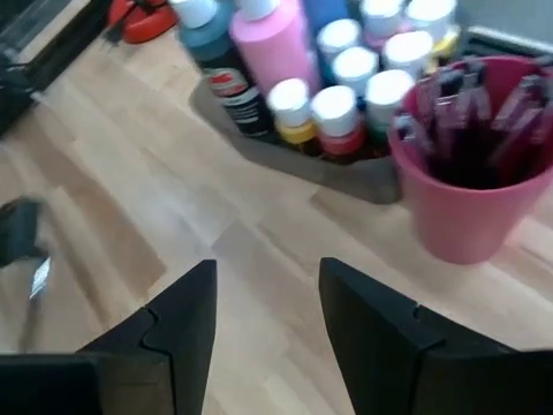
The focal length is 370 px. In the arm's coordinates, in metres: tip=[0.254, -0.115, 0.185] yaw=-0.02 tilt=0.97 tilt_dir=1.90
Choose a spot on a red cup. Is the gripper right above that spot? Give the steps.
Red cup: at (466, 218)
Where the gripper would land: (376, 359)
Error right in the image: about 0.067 m
Error up in the image: about 0.052 m
Image right, in the arm's axes = (cos(yaw), sin(yaw)) = (cos(-0.02), sin(-0.02)) = (1.000, -0.020)
Image up, in the arm's axes = (-sin(yaw), cos(yaw)) = (0.020, 1.000)
Move = error right * image right + error up * image up = 0.067 * (1.000, -0.020) + 0.052 * (0.020, 1.000) = (0.068, 0.051) m
New position = tip + move = (0.254, -0.115) + (0.068, 0.051) = (0.322, -0.064) m
Length of the move = sqrt(0.068^2 + 0.051^2) = 0.085 m
Lined up (within 0.02 m)? 0.085 >= 0.02, so no
